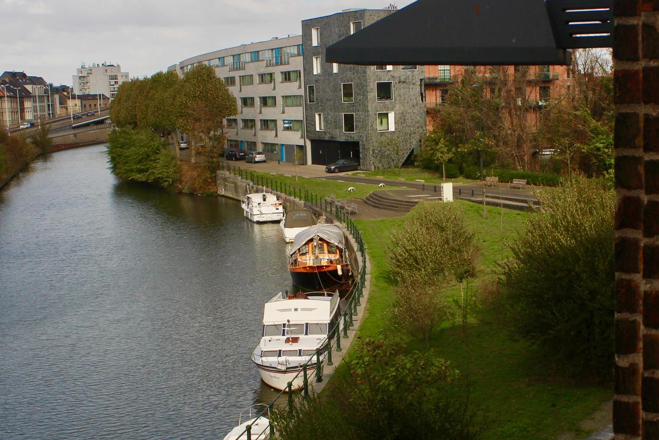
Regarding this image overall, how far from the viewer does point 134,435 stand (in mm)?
22007

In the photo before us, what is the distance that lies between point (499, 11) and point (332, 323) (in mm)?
24208

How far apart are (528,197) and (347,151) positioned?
28.1 meters

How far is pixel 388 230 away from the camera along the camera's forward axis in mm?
42361

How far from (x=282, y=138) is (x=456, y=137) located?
23511mm

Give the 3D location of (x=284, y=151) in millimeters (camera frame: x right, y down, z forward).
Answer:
(-3765, -5672, 79210)

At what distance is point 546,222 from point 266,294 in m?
17.2

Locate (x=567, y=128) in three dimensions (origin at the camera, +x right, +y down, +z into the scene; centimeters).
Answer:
(1262, -486, 4969)

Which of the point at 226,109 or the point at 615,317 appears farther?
the point at 226,109

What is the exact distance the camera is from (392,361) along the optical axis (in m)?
14.7

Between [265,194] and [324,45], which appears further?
[324,45]

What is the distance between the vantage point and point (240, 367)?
26784 mm

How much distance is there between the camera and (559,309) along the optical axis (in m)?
19.1

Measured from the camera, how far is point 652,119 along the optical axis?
3.29 m

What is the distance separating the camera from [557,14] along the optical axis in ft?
17.0

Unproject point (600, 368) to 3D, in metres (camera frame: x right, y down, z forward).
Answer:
(5.47, 2.99, 18.78)

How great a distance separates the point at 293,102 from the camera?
7689cm

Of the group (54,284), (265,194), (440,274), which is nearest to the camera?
(440,274)

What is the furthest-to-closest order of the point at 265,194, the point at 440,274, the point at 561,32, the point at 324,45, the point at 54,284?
the point at 324,45 > the point at 265,194 > the point at 54,284 > the point at 440,274 > the point at 561,32

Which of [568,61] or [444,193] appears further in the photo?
[444,193]

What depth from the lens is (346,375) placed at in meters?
21.0

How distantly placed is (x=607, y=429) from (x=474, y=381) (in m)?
6.56

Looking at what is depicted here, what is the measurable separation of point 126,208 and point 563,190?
1761 inches
